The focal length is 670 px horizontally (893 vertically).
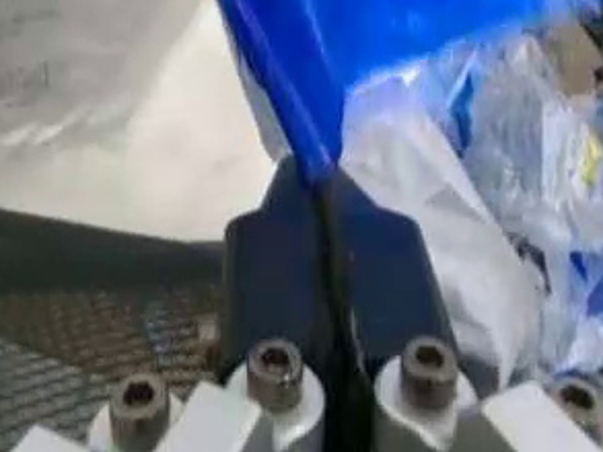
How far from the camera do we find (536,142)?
100.4cm

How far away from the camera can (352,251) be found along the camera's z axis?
4.46 inches

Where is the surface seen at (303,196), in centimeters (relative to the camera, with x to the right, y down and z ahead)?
(0.0, -0.4, 12.8)

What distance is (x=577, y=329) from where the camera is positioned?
89.5 centimetres

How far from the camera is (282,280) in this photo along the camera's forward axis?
0.11 meters

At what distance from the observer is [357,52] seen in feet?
0.46

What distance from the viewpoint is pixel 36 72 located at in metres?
0.39

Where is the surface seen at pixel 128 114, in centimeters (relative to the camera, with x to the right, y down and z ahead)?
(-12.7, -6.2, 47.9)

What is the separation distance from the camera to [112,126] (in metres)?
0.48

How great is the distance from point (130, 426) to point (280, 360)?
0.070ft

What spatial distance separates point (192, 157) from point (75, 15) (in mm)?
230

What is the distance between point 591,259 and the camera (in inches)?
39.46

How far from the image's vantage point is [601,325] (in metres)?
0.93

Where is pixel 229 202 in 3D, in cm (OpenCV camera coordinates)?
(-7.8, -1.9, 70.5)
